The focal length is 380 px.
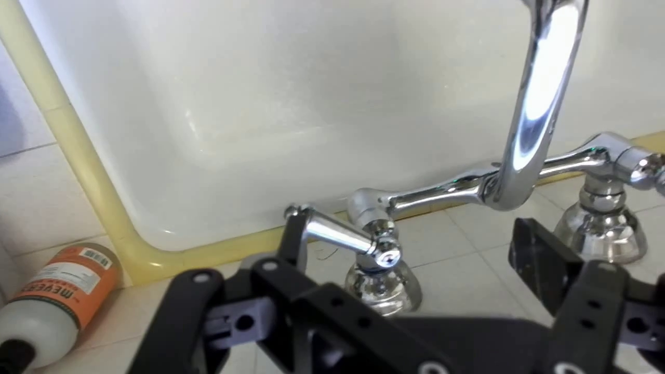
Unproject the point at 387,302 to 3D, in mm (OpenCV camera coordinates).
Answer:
(44, 95, 319)

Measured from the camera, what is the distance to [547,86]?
0.217 m

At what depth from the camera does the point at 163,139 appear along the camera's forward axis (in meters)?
0.521

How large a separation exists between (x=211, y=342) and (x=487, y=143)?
1.529ft

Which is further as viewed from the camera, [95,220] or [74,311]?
[95,220]

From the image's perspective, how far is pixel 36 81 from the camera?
0.362m

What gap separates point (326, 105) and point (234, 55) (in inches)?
5.71

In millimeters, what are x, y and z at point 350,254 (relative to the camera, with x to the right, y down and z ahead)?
(17, 72, 419)

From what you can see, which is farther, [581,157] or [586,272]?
[581,157]

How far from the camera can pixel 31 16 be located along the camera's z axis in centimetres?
35.5

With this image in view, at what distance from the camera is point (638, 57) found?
52.3cm

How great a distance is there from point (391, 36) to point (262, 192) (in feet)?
0.940

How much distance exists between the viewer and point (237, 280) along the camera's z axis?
0.116 metres

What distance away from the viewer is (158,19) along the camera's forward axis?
0.498 m

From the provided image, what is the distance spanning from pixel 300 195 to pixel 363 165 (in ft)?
0.298

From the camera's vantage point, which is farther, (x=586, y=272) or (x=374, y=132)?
(x=374, y=132)

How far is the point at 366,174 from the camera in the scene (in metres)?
0.478
